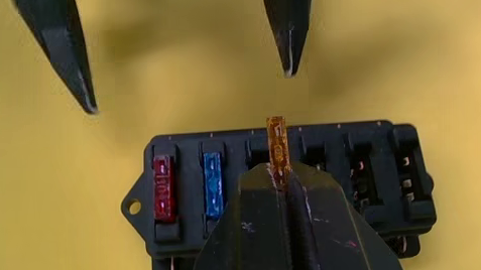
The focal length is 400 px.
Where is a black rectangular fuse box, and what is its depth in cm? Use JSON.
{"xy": [372, 157], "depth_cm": 13.5}
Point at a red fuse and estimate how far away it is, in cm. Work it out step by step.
Location: (164, 170)
Edges: (164, 155), (165, 221)
Size in the image = √((165 − 164)² + (221 − 155)²) = 66 px
Actual size ≈ 2.1 cm
Distance = focal length × actual size / size in the image = 400 × 2.1 / 66 = 12.7 cm
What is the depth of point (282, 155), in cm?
9.8
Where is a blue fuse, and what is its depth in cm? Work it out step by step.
Location: (214, 192)
Edges: (211, 152), (215, 218)
Size in the image = √((215 − 211)² + (218 − 152)²) = 66 px
Actual size ≈ 2.2 cm
Distance = focal length × actual size / size in the image = 400 × 2.2 / 66 = 13.3 cm
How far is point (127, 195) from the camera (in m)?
0.135
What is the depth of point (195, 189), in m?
0.130
